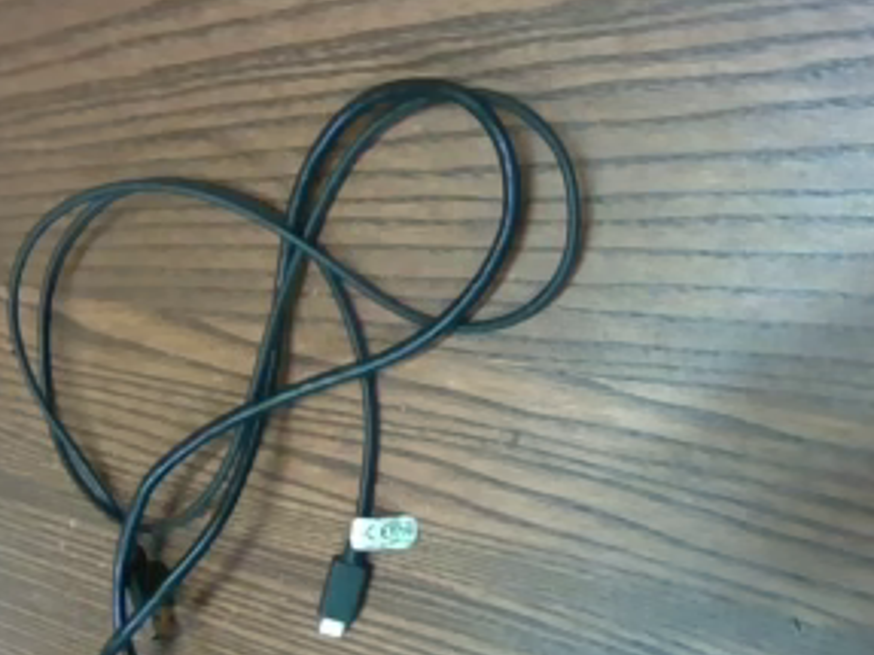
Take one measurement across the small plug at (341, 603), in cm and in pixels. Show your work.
True size ≈ 2.9 cm
Edges: (333, 635), (354, 552)
Apparent size = √((354 − 333)² + (635 − 552)²) = 86 px
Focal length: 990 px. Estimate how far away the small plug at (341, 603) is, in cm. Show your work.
Distance = focal length × true size / apparent size = 990 × 2.9 / 86 = 33.4 cm
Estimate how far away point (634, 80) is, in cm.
26.0
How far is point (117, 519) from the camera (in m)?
0.358
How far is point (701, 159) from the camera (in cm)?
25.5
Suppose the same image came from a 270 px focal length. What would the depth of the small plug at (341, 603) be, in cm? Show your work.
Distance = focal length × true size / apparent size = 270 × 2.9 / 86 = 9.1 cm
